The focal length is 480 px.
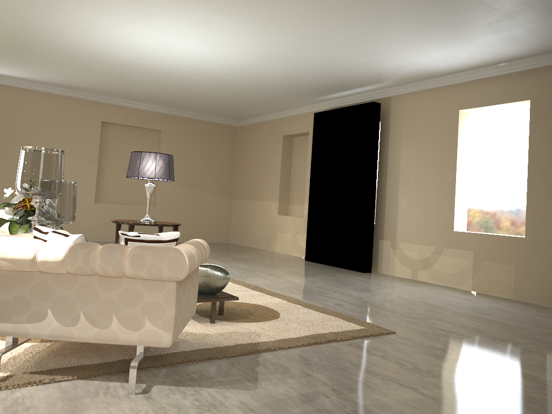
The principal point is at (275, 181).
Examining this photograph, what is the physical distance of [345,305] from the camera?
3.77 meters

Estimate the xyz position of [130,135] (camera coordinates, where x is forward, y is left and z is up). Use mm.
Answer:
(8184, 2500, 795)

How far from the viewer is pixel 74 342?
2344 mm

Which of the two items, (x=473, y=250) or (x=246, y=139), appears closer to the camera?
(x=473, y=250)

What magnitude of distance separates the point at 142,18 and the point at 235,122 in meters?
4.87

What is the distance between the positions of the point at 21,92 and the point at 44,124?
0.55m

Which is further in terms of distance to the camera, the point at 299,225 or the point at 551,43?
the point at 299,225

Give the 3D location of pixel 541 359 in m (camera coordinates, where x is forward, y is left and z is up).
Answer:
(2.64, -1.47, -0.98)

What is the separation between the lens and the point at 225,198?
908cm

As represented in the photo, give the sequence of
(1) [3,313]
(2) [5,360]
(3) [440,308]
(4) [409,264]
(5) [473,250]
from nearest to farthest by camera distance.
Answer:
1. (1) [3,313]
2. (2) [5,360]
3. (3) [440,308]
4. (5) [473,250]
5. (4) [409,264]

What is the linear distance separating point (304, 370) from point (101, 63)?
16.2 ft

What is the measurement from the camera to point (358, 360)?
2395mm

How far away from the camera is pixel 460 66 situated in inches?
200

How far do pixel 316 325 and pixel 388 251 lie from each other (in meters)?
3.14

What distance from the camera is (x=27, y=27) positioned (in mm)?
4797

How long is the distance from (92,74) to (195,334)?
16.2 feet

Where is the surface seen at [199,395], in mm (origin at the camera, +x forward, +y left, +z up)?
(1833, 293, -824)

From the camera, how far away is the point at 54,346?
2266 millimetres

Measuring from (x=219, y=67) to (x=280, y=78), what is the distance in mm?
796

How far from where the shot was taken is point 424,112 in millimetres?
5672

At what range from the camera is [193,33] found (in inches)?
182

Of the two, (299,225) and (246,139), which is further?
(246,139)

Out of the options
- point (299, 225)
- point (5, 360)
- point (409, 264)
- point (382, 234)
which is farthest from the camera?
point (299, 225)
